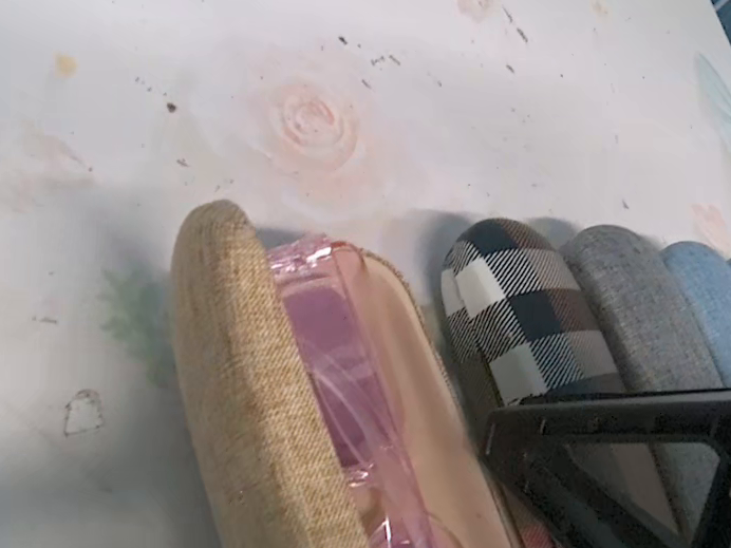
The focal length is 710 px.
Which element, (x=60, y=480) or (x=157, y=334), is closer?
(x=60, y=480)

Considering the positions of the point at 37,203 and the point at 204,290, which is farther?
the point at 37,203

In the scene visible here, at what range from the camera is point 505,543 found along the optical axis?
7.21 inches

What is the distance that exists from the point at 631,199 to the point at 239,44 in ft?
0.759

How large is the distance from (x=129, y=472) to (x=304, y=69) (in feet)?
0.548

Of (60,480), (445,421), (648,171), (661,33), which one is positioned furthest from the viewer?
(661,33)

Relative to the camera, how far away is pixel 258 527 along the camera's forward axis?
0.438 feet

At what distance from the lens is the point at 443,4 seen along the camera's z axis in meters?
0.369

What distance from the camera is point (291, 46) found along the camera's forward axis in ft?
0.965

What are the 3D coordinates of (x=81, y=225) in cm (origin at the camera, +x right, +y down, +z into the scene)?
(-8.1, -1.1, 21.1)

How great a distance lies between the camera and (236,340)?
14.5cm

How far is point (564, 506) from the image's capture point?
18.3 centimetres

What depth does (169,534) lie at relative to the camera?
0.183m

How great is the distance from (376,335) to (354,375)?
17 mm

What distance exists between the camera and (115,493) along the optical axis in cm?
18.1

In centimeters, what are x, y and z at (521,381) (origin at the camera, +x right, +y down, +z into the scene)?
(5.2, 3.5, 23.1)

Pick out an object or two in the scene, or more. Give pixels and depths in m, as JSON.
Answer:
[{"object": "grey case", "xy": [633, 325], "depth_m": 0.278}]

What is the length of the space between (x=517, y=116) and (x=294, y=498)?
275 mm
